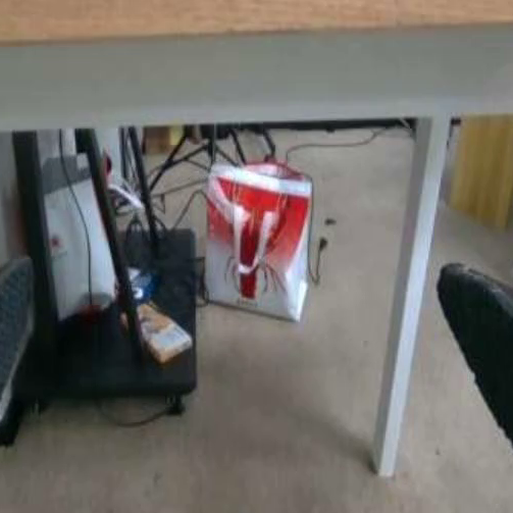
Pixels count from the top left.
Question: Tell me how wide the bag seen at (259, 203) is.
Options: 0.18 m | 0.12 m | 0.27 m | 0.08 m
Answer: 0.27 m

